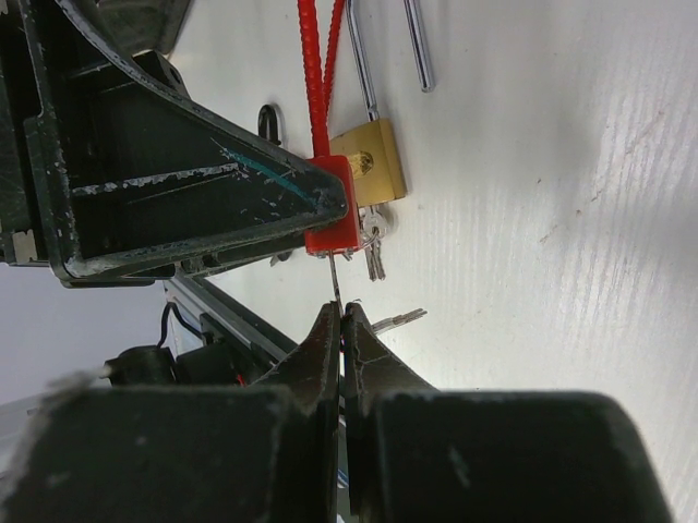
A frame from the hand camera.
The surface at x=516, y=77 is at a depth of 17.5 cm.
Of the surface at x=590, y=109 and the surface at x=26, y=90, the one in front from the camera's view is the surface at x=26, y=90.
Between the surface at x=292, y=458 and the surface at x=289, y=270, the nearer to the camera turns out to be the surface at x=292, y=458.
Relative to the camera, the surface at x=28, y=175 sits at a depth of 12.5 cm.
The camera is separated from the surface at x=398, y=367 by 8.9 cm.
